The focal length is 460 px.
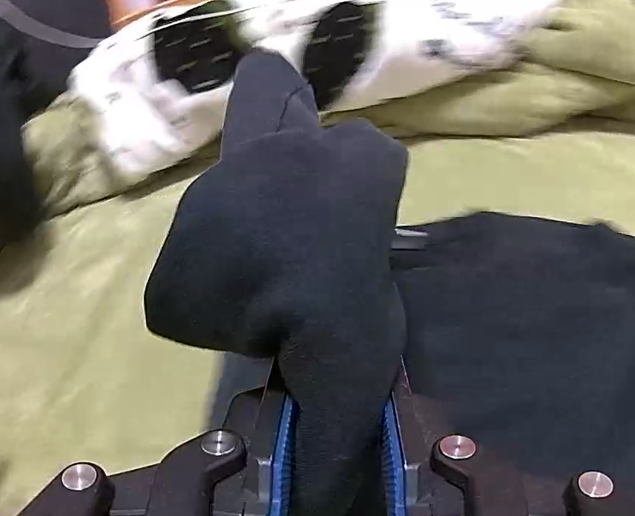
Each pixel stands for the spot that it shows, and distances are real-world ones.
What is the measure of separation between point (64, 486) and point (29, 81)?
2.426ft

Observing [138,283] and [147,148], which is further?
[147,148]

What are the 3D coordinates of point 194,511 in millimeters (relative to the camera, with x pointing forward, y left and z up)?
(64, 20, -41)

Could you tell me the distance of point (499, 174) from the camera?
0.482 meters

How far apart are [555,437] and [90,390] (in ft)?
1.139

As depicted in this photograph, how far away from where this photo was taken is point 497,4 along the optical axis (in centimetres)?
48.1

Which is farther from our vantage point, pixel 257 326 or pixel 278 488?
pixel 257 326

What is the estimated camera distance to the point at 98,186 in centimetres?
64.8

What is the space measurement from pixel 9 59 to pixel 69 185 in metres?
0.240

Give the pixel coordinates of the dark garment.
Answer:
(285,249)

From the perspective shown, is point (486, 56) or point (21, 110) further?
point (21, 110)

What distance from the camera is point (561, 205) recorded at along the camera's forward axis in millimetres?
411

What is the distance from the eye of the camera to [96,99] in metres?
0.597

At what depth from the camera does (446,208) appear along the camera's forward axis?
0.452m

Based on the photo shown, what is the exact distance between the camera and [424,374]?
0.943 feet

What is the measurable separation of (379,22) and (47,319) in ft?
1.735

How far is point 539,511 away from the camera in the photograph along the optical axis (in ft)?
0.212

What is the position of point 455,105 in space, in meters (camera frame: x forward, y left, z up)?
(0.550, -0.178, 0.197)

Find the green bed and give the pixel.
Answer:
(47, 353)
